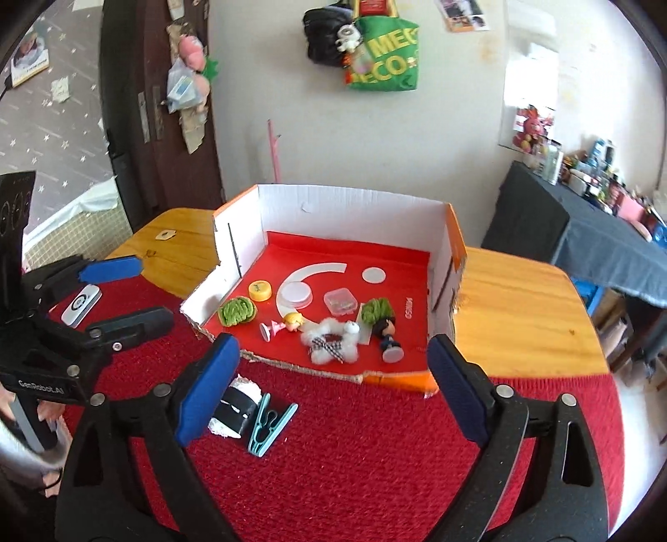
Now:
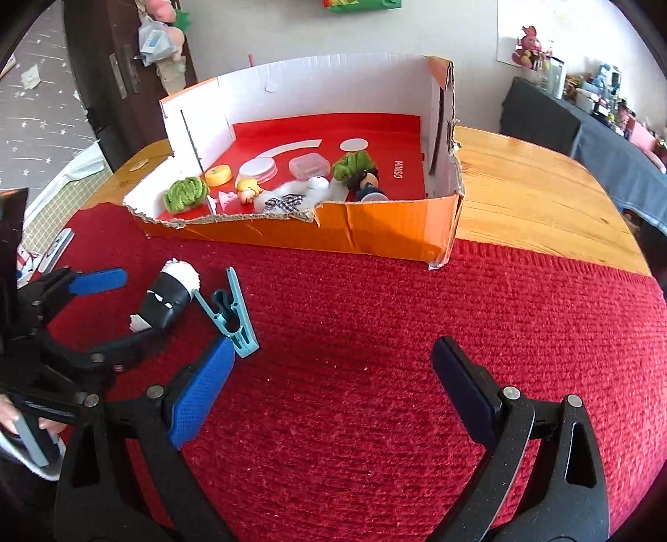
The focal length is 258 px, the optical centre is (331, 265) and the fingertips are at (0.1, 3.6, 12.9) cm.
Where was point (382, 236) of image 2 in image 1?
[399, 384]
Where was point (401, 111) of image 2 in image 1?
[415, 246]
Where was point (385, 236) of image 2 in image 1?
[400, 385]
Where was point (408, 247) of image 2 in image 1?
[414, 388]
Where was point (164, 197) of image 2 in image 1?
[219, 312]
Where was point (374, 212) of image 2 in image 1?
[398, 379]
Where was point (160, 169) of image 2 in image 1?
[210, 278]
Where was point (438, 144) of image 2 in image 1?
[442, 293]
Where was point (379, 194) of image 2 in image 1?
[398, 348]
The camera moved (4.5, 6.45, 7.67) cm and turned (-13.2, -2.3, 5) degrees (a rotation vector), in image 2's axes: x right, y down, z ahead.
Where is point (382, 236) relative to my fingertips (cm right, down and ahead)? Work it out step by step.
In image 1: (399, 384)
Lens distortion: too large to triangulate
Depth: about 13.7 cm
Right of the camera = (x - centre x) * depth / focal length = (382 - 331) * 13.7 / 258 = 2.7 cm
Down from the camera = (y - centre y) * depth / focal length = (236 - 265) * 13.7 / 258 = -1.5 cm
Offset = (right, down, depth) - fingertips = (2.7, -1.5, 13.7) - (0.1, 3.6, 12.9) = (2.6, -5.1, 0.8) cm
Between the fingers? no
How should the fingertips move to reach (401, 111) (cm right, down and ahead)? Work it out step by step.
In image 1: (415, 246)
Lens distortion: too large to triangulate
Depth: about 25.5 cm
Right of the camera: about 8.2 cm
Down from the camera: about -18.0 cm
Offset = (right, down, depth) - fingertips = (8.2, -18.0, 25.5) - (0.1, 3.6, 12.9) = (8.1, -21.6, 12.6) cm
Between the fingers? no
